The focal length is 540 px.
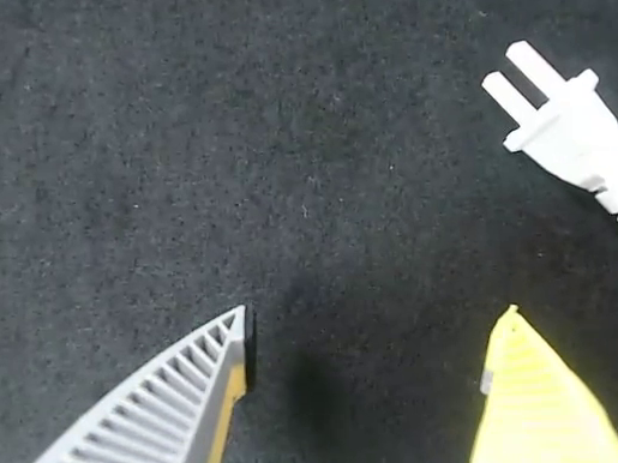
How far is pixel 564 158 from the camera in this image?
131mm

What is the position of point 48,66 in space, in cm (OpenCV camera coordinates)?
(-7.5, -4.8, 15.4)

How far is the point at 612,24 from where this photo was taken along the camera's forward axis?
148 mm

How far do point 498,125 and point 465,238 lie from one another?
0.102ft

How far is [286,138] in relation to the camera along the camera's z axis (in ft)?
0.483

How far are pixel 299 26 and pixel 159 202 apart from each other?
62 millimetres

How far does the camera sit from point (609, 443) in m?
0.087

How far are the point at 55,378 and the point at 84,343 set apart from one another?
1.2 cm

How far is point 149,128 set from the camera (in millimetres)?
150

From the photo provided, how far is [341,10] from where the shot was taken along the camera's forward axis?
0.500ft

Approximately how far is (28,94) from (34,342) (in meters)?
0.070

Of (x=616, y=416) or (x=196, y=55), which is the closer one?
(x=616, y=416)

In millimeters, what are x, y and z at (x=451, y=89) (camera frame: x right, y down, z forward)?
(38, -38, 147)

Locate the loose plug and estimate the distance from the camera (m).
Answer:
[574, 140], 0.127 m

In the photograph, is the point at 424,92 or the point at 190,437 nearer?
the point at 190,437

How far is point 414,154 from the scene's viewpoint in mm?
145

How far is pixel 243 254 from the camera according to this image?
143mm
